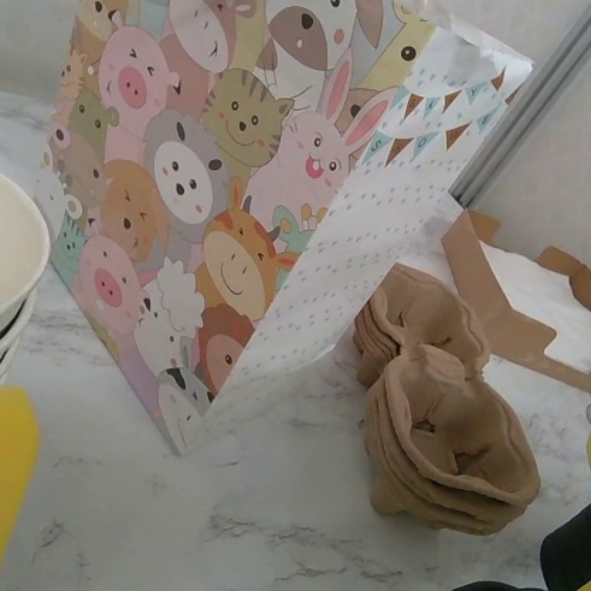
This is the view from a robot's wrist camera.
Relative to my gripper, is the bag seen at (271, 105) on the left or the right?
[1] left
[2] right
[1] left

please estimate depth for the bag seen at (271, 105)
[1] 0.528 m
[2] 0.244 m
[2] 0.244 m

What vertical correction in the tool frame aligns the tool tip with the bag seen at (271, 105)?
0.007 m up

